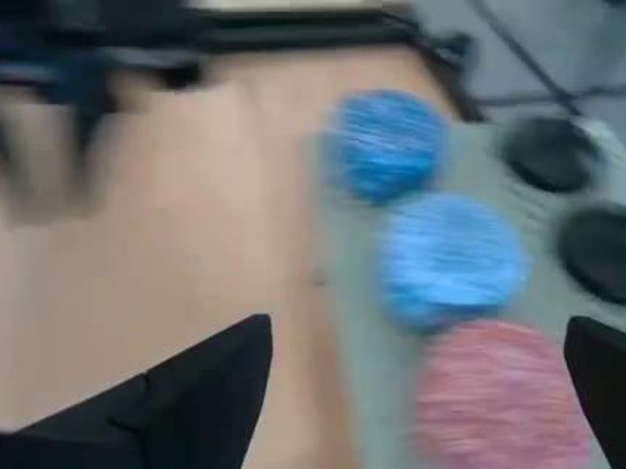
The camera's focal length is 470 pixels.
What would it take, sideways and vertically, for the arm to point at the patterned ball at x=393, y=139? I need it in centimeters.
Left by 0.5 centimetres, up by 2.8 centimetres
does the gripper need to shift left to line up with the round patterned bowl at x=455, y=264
No
